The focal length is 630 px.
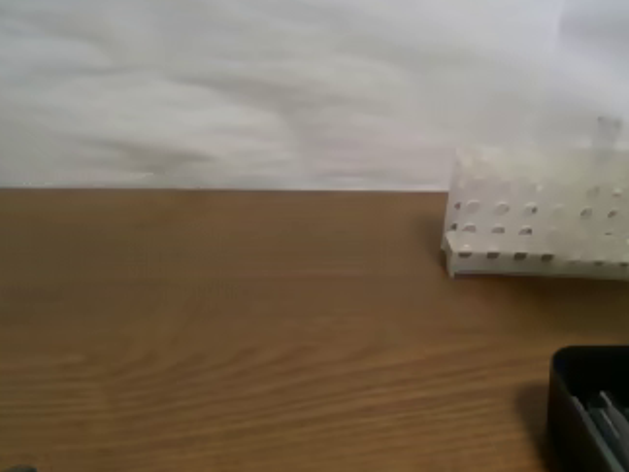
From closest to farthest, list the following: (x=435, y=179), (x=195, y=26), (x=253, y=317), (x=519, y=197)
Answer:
1. (x=253, y=317)
2. (x=519, y=197)
3. (x=195, y=26)
4. (x=435, y=179)

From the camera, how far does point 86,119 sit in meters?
0.60

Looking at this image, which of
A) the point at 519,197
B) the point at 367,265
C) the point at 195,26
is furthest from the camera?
the point at 195,26

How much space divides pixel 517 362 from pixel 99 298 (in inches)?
11.59

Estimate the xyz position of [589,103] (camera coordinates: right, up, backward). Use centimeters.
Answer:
(27.5, 13.2, -62.0)

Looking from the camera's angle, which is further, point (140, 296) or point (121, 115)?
point (121, 115)

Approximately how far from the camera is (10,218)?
0.57 metres

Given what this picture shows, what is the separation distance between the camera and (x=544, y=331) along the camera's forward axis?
435 mm

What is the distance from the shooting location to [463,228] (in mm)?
486

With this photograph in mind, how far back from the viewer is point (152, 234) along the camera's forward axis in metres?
0.55

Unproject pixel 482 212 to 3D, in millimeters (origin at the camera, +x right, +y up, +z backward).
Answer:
(130, 18, -478)

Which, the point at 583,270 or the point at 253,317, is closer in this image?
the point at 253,317

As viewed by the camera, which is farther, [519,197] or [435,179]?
[435,179]

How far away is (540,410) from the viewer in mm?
362

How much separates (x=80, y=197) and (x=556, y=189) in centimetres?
42.7

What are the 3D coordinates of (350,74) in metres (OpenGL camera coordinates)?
(0.035, 0.149, -0.594)

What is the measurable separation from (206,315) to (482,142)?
1.128 feet

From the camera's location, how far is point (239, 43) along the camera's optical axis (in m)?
0.58

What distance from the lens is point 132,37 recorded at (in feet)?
1.87

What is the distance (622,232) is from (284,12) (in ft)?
1.12

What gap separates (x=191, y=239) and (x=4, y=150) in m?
0.21

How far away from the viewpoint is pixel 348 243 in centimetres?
54.1

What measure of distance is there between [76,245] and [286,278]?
17.9cm
